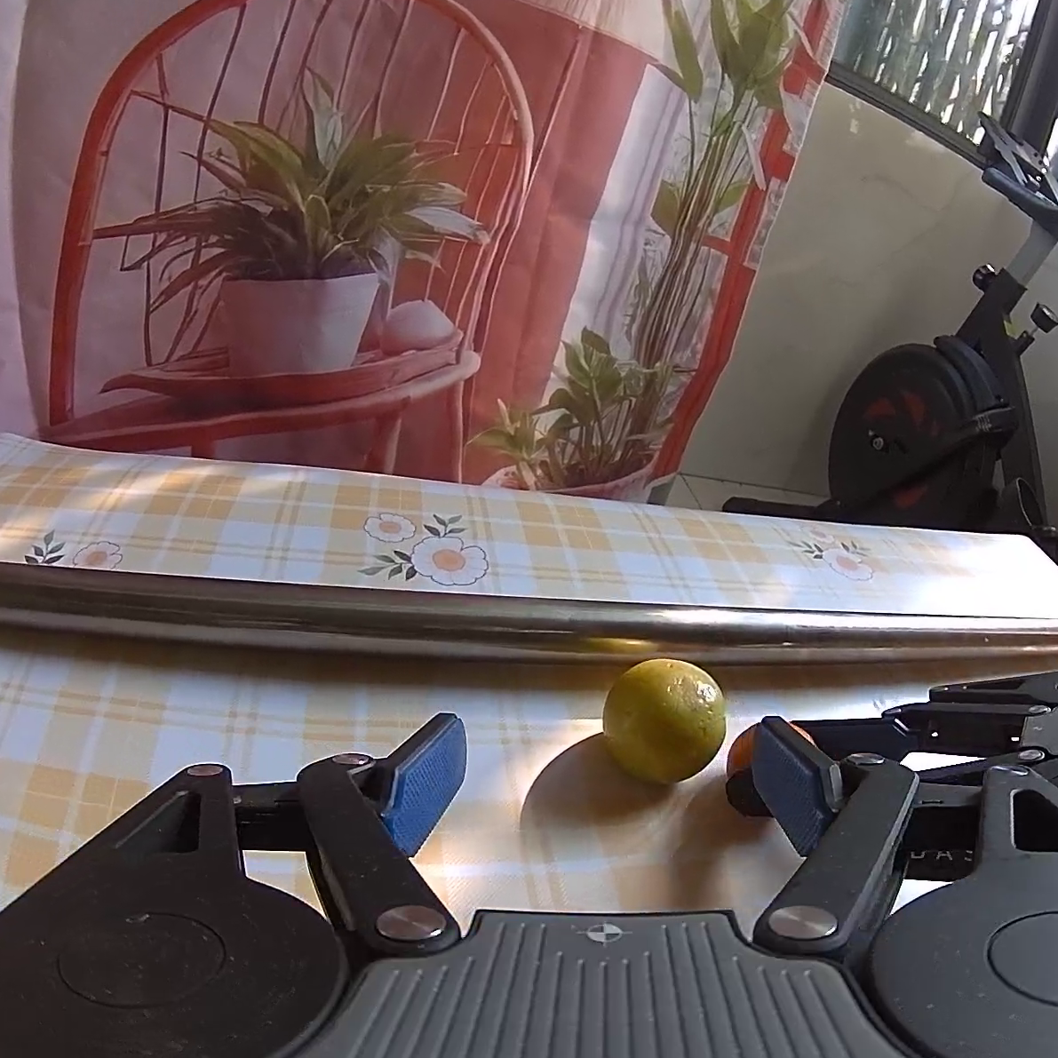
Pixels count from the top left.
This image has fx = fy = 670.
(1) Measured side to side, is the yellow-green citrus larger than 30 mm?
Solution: yes
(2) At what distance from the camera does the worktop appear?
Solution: about 185 mm
